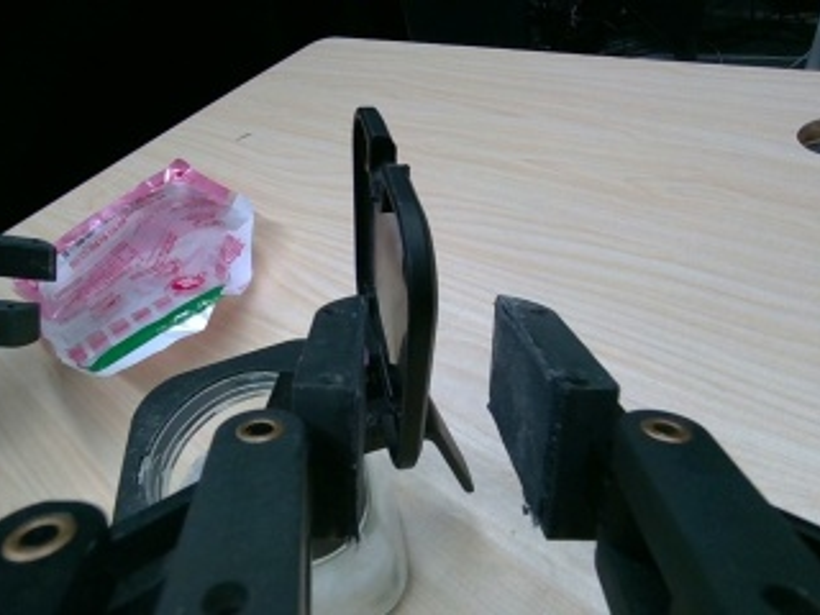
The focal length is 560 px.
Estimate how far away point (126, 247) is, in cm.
38.4
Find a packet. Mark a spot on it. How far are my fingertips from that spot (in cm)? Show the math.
Where the fingertips would meet: at (427, 339), depth ≈ 11.2 cm
Packet: at (152, 260), depth ≈ 36.7 cm
Ahead = object depth - fingertip depth = 36.7 - 11.2 = 25.5 cm
Right of the fingertips ≈ -16.1 cm
Down from the fingertips ≈ -3.8 cm
Straight-line distance = sqrt(ahead^2 + right^2 + down^2) = sqrt(25.5^2 + (-16.1)^2 + (-3.8)^2) = 30.4 cm
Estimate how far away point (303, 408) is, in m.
0.075
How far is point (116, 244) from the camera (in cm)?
38.9
